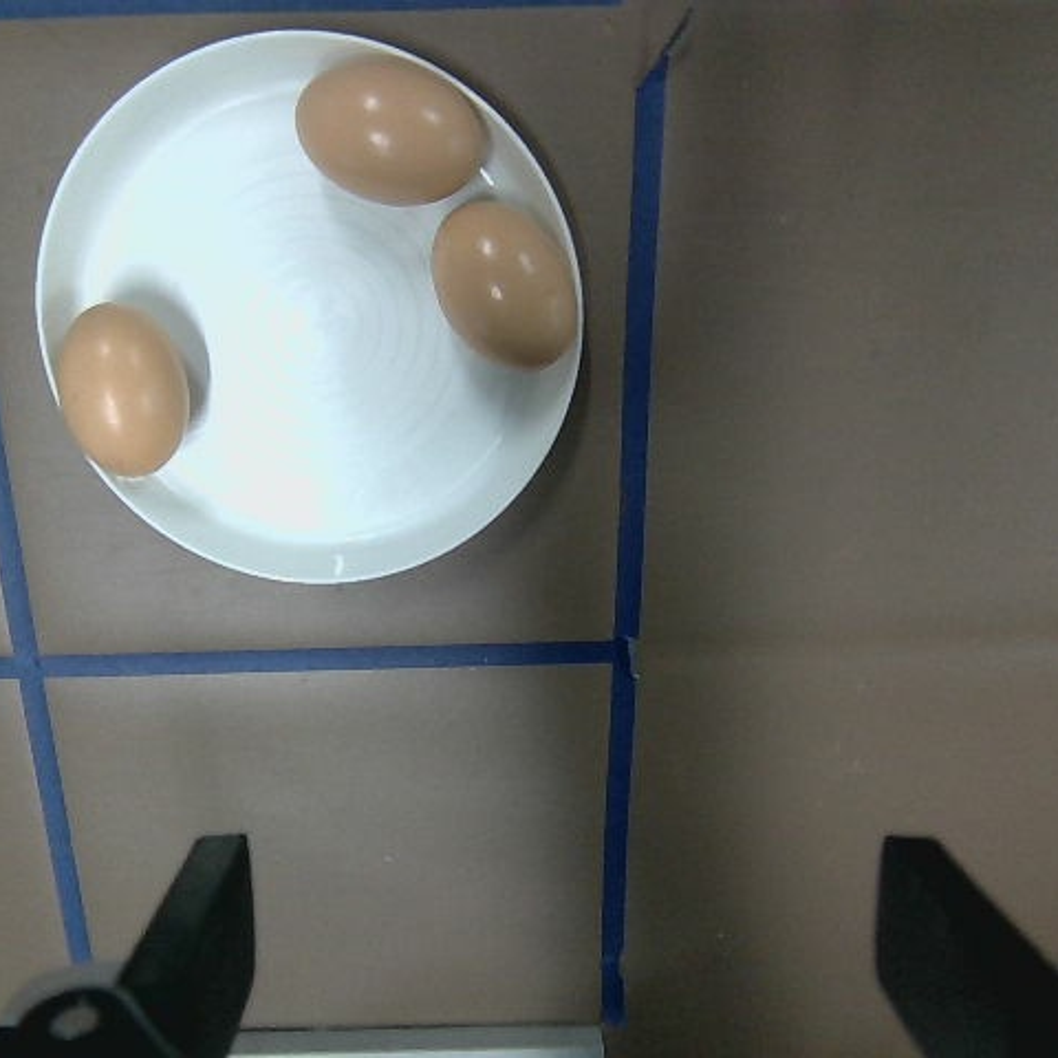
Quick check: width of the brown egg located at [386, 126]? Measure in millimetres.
The brown egg located at [386, 126] measures 58 mm across.
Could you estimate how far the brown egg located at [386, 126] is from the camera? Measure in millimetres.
The brown egg located at [386, 126] has a depth from the camera of 309 mm.
